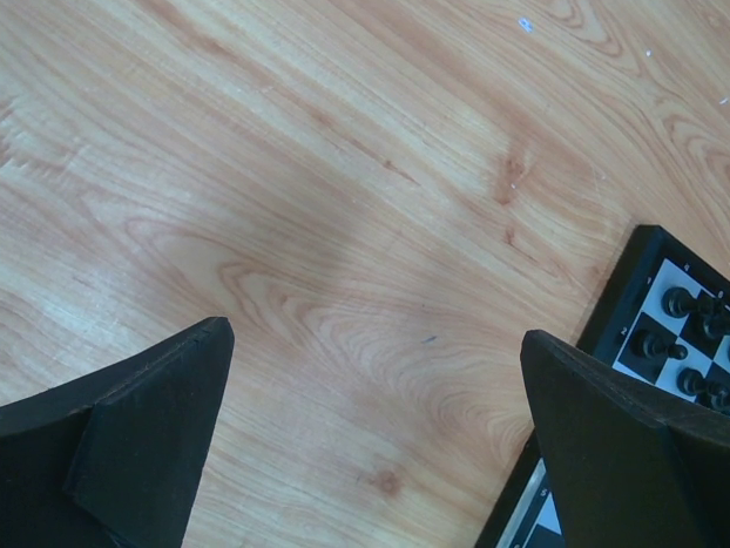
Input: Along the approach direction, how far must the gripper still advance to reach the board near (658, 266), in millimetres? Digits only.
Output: 102
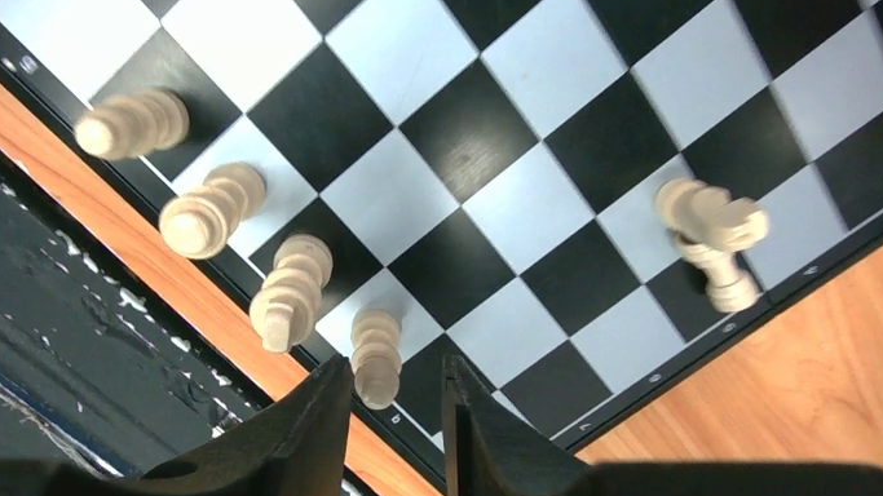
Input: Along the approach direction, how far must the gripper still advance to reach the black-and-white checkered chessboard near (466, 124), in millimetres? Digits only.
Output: 66
